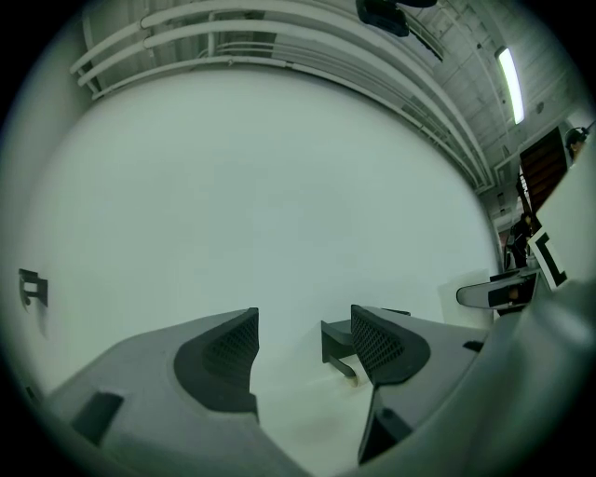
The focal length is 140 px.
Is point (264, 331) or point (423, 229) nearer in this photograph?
point (264, 331)

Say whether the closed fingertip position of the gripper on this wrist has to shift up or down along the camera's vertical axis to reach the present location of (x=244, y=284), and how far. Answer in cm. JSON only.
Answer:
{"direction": "down", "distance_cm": 3.5}

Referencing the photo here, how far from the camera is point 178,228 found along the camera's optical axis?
236 mm

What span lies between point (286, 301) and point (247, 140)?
1.409 ft

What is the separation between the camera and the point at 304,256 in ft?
0.966

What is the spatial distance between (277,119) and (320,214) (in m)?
0.384

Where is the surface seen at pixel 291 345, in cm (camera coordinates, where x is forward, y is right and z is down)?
(23.9, -1.9, 21.3)

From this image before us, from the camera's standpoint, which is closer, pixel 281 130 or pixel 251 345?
pixel 251 345

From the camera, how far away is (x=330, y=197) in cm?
35.3

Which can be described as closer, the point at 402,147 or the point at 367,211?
the point at 367,211

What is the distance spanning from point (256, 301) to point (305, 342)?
0.133m

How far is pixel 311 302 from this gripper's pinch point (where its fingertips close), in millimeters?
184

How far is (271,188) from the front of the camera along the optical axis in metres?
0.315

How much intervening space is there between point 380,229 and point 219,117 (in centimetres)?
63.1

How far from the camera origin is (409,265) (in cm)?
37.8

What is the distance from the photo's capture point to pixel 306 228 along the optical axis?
0.312 metres

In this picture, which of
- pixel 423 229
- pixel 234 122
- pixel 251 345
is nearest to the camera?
pixel 251 345

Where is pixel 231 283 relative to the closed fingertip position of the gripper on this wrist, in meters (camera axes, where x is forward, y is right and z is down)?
(0.132, -0.138, 0.033)

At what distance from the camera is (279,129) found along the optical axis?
1.264 ft

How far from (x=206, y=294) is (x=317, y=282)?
221 millimetres

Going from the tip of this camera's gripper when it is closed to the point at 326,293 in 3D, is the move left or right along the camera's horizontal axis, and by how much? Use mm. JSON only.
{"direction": "right", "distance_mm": 48}

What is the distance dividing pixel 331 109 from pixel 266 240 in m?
0.712

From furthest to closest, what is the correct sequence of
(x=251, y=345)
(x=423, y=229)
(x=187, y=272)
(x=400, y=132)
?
(x=400, y=132)
(x=423, y=229)
(x=187, y=272)
(x=251, y=345)

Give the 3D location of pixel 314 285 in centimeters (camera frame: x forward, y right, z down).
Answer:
(28.5, 2.9, 10.0)

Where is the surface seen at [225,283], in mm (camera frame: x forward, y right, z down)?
(239, -140, 86)

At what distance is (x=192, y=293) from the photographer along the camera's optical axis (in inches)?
8.49

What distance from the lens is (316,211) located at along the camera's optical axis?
1.082 ft
